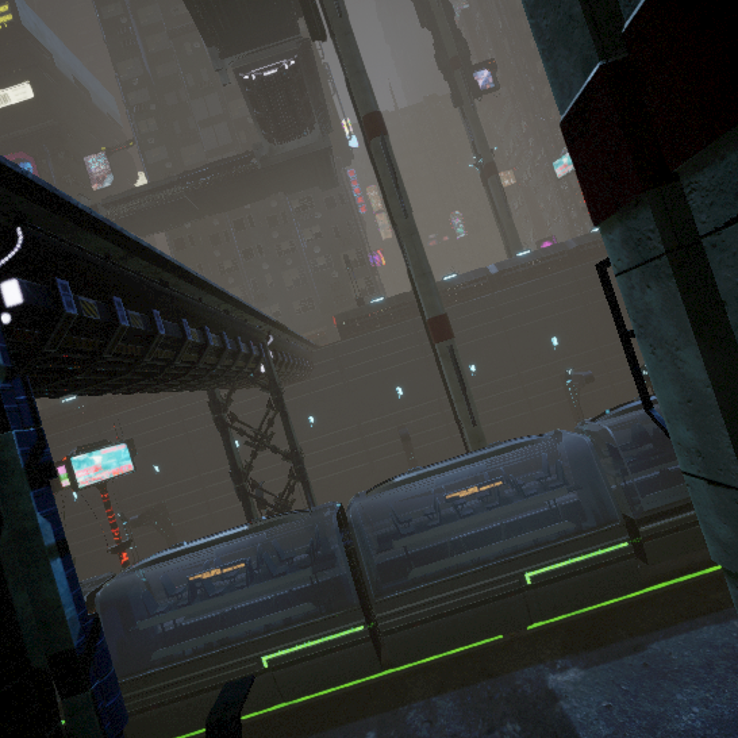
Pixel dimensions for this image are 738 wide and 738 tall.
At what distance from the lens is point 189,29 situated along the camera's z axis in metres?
41.9

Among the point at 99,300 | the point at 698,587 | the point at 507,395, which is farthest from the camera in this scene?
the point at 507,395

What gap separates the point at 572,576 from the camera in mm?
12902

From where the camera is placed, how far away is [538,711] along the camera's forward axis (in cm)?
1118

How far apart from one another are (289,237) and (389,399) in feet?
70.3

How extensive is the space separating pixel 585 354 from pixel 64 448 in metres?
37.9

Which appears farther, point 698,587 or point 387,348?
point 387,348

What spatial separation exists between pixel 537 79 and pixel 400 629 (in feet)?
212

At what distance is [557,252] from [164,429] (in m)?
31.2

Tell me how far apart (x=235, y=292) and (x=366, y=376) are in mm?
19500

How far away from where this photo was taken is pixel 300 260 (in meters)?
42.8

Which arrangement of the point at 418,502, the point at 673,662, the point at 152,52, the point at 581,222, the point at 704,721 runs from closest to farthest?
the point at 704,721, the point at 673,662, the point at 418,502, the point at 152,52, the point at 581,222

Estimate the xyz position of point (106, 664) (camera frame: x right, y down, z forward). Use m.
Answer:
(-3.06, 3.44, 5.06)

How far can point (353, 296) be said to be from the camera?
42.6m

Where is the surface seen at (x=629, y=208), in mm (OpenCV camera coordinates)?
(2261, -1389, 3736)

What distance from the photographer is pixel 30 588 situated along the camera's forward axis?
189 inches

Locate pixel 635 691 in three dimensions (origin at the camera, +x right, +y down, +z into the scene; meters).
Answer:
(6.76, 8.15, 10.84)

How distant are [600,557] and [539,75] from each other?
65.1 m

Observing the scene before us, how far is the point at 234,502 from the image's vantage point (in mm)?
30896

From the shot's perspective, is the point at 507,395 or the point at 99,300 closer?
the point at 99,300

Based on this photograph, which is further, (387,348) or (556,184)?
(556,184)

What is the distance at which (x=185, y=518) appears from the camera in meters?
30.9

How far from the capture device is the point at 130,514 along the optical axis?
1223 inches
